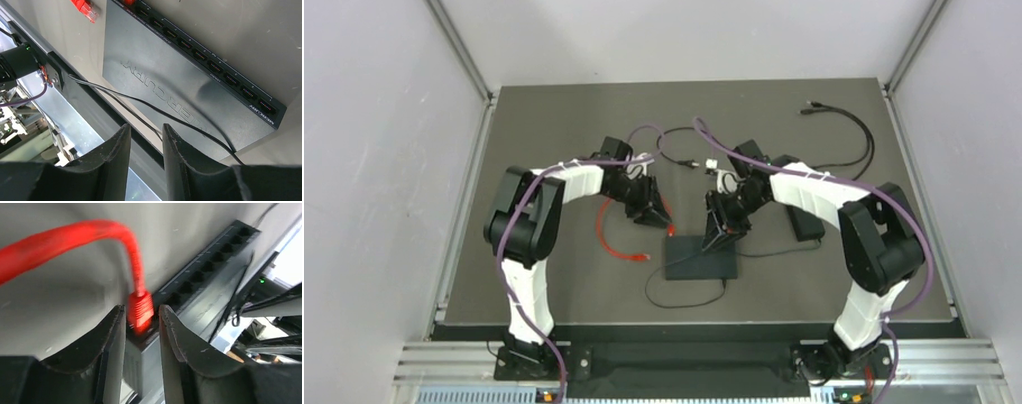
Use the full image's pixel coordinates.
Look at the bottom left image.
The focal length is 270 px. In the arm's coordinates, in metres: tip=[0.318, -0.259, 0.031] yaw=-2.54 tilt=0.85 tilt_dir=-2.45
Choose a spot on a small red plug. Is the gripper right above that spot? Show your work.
Small red plug: pixel (141, 308)
Going straight down, the gripper lands at: (129, 303)
Error right in the image ≈ 0.005 m
Error up in the image ≈ -0.006 m
Image right, in the arm's axes = (cos(yaw), sin(yaw)) = (cos(-2.54), sin(-2.54)) = (-0.824, -0.566)
Image up, in the arm's axes = (-sin(yaw), cos(yaw)) = (0.566, -0.824)
Move = error right × image right + error up × image up = 0.005 × (-0.824, -0.566) + (-0.006) × (0.566, -0.824) = (-0.008, 0.002) m
New position = tip + move = (0.318, -0.259) + (-0.008, 0.002) = (0.310, -0.257) m
Distance to move = √((-0.008)² + 0.002²) = 0.008 m
Lined up (within 0.02 m)? 0.008 < 0.02, so yes
